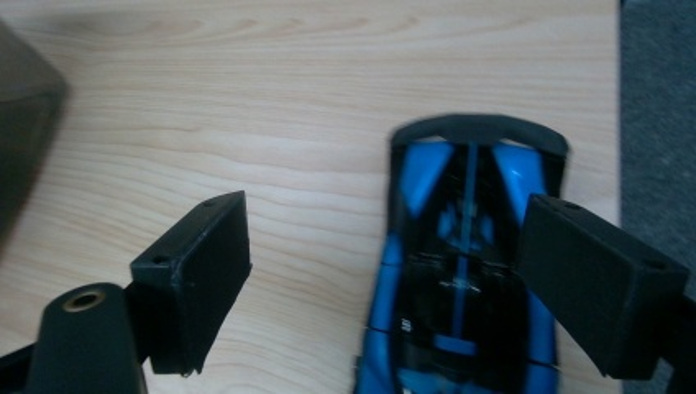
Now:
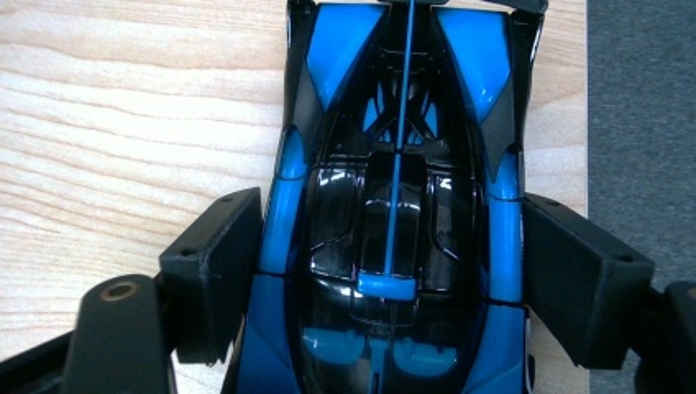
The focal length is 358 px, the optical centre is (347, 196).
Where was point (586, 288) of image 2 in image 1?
on the gripper
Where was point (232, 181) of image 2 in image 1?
[344, 254]
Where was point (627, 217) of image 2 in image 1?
out of view
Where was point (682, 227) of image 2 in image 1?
out of view
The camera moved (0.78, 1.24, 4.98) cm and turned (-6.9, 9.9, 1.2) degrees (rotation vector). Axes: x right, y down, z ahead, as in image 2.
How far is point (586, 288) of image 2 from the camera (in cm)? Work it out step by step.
In image 1: it moves with the camera, so can't triangulate
Depth by eye ≈ 6.6 cm
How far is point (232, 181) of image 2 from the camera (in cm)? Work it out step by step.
In image 1: (344, 254)
Lens distortion: small
With the camera's turn undone = (344, 254) rotated by (6.9, -9.9, -1.2) degrees = (283, 212)
Shift in x = 283 - 232 = 51 px
Pixels from centre = 283 - 347 = -64 px
Depth = (focal length · move right - pixels from centre · move ahead) / shift = (358 · 0.78 - (-64) · 4.98) / 51 = (279.24 - (-318.72)) / 51 = 597.96 / 51 = 11.7 cm
